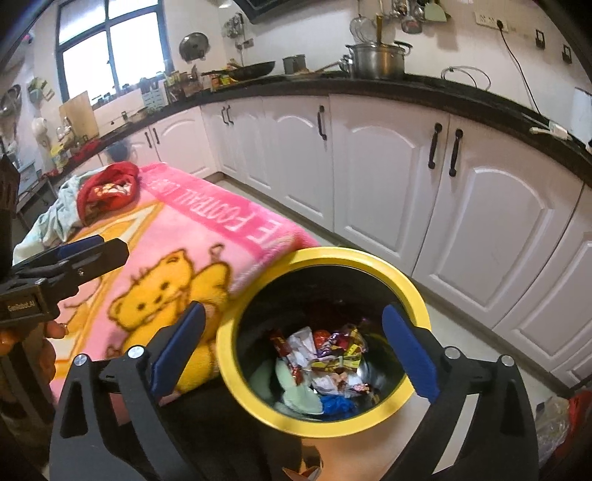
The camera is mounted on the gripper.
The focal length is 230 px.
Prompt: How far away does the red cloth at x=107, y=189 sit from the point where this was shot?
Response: 0.424 m

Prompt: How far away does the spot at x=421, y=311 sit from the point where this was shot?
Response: 0.251 m

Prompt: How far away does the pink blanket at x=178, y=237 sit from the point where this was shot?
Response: 0.351 m

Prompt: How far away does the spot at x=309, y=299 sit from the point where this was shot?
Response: 0.406 m

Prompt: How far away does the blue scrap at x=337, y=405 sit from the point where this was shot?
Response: 0.333 m

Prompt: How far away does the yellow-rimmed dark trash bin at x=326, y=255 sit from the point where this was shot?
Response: 0.351 m

